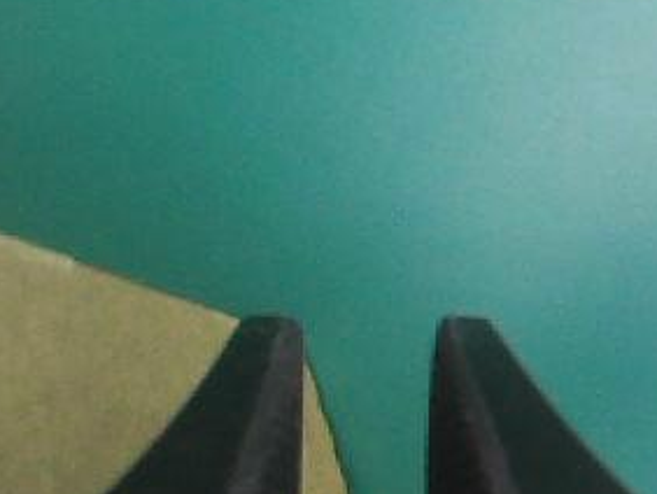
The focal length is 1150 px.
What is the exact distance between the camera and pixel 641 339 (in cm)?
25.8

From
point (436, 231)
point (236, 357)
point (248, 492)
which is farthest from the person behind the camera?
point (436, 231)

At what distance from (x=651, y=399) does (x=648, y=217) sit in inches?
1.55

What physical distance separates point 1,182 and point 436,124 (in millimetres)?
116

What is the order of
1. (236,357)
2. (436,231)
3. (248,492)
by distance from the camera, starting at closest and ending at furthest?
(248,492), (236,357), (436,231)

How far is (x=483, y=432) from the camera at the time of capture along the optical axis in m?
0.10

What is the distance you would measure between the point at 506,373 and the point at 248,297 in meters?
0.18

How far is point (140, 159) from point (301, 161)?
4.3 centimetres

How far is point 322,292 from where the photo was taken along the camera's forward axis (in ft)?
0.92

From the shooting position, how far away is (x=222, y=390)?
0.10 meters

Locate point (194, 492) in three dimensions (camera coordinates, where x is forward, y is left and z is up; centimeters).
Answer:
(8.7, 1.0, -1.8)

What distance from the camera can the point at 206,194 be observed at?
11.32 inches

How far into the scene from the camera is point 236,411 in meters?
0.10

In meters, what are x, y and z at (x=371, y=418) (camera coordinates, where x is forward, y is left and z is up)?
(0.275, -0.010, -0.039)

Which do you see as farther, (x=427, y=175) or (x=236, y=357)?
(x=427, y=175)

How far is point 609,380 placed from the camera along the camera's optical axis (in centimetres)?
26.0

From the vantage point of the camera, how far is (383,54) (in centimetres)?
27.5

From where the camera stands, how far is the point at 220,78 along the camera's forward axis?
0.29m

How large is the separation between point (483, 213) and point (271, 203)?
0.171 ft

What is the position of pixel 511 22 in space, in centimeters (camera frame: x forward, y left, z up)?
(26.6, -4.3, 5.3)

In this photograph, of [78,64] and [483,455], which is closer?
[483,455]
